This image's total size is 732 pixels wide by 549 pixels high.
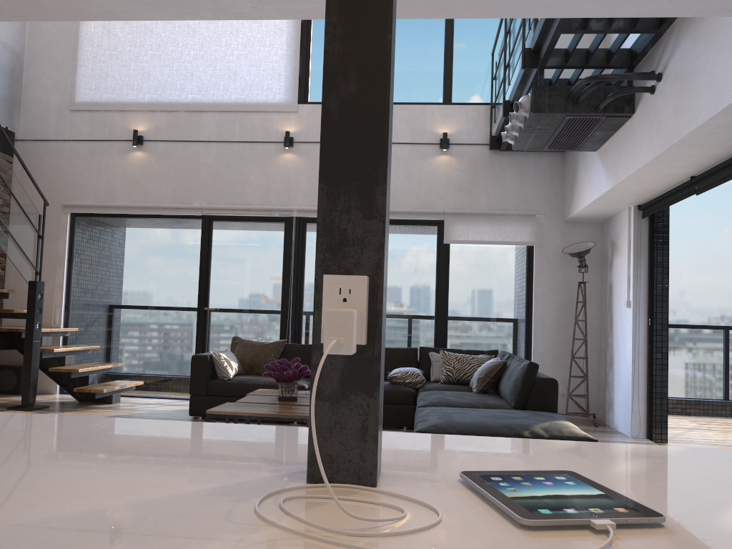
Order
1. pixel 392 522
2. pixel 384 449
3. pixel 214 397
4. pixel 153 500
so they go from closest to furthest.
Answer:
pixel 392 522
pixel 153 500
pixel 384 449
pixel 214 397

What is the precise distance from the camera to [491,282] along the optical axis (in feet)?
22.3

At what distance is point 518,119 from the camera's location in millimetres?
4874

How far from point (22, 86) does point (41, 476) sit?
773 centimetres

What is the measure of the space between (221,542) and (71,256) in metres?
7.29

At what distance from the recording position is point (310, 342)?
272 inches

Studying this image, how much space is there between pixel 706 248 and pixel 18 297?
134ft

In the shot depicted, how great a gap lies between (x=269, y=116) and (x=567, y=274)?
3.65 m

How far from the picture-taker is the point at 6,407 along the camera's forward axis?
19.2 ft

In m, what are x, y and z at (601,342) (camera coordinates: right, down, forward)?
(2.43, 0.60, 6.53)

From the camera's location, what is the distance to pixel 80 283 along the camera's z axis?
7.17m

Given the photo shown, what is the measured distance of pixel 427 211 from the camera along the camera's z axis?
6.76 metres

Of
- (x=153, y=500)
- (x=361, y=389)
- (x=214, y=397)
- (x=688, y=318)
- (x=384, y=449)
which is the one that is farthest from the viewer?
(x=688, y=318)

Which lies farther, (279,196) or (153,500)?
(279,196)

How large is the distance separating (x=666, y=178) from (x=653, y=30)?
1.13m

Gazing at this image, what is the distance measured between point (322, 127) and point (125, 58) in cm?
721

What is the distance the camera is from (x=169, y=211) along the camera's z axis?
7046mm

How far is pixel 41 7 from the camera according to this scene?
8.85 feet

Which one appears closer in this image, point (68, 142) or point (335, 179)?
point (335, 179)

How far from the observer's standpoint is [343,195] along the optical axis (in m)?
0.92

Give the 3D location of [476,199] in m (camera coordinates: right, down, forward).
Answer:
(1.18, -0.90, 6.77)

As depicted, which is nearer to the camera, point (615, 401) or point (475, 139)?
point (615, 401)

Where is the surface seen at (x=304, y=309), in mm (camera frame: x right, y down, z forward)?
(-678, 281, 6945)
